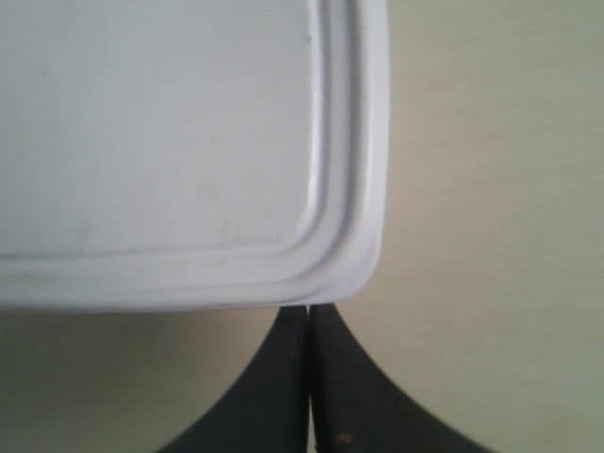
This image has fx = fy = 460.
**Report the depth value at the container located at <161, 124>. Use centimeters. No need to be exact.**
The camera is 18 centimeters from the container located at <161, 124>.

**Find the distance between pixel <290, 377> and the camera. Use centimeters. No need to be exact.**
That's 8 centimeters.

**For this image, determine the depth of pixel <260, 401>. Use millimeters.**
About 74 millimeters.

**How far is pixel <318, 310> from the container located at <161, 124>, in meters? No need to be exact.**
It comes to 0.10 meters.

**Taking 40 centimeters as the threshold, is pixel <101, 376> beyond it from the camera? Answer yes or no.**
no

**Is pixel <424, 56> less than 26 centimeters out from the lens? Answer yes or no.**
yes

